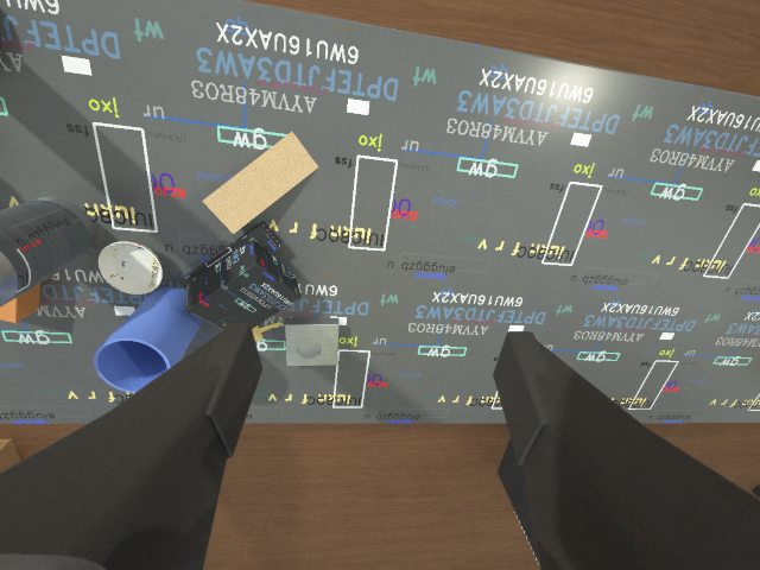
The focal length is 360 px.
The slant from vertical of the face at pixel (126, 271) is 89 degrees.
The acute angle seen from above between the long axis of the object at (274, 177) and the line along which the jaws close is 35 degrees.
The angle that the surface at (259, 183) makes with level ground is 12 degrees.
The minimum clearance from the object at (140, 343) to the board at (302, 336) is 9.8 cm.
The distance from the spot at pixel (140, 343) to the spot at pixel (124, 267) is 8.7 cm.
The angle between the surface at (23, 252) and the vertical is 0 degrees.
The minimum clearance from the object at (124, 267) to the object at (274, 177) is 8.5 cm.
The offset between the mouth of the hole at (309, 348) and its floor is 0.7 cm.
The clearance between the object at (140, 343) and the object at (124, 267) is 0.5 cm.
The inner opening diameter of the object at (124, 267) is 6.0 cm.
